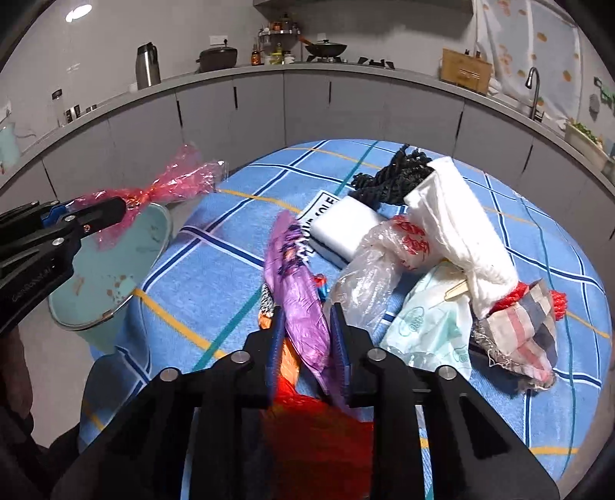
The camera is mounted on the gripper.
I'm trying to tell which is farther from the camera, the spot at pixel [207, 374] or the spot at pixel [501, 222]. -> the spot at pixel [501, 222]
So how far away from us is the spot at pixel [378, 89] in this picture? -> 109.4cm
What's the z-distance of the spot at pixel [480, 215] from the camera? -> 12.1cm
